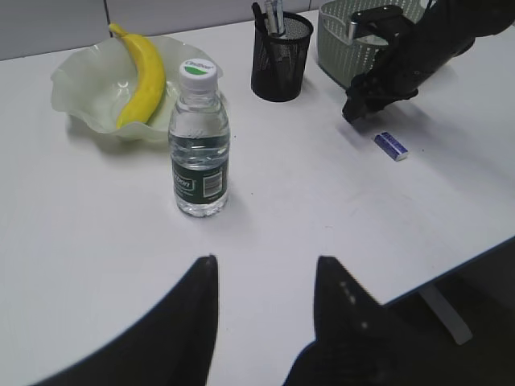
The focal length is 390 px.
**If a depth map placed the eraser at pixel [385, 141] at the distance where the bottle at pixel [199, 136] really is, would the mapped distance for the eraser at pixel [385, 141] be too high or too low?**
too low

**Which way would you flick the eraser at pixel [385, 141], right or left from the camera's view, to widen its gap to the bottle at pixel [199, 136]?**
right

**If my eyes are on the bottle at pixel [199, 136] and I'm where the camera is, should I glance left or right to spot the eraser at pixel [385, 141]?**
right

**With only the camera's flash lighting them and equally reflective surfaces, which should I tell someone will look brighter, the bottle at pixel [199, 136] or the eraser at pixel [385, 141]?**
the bottle

